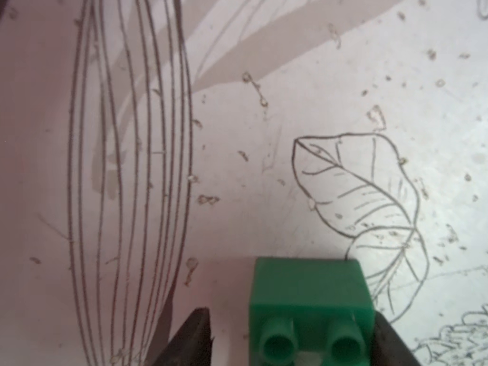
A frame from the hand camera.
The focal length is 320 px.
> Where do I need to move, side to side and up and down, to be pointing at the green lego brick? Roughly is fine.
1 centimetre right; 2 centimetres up
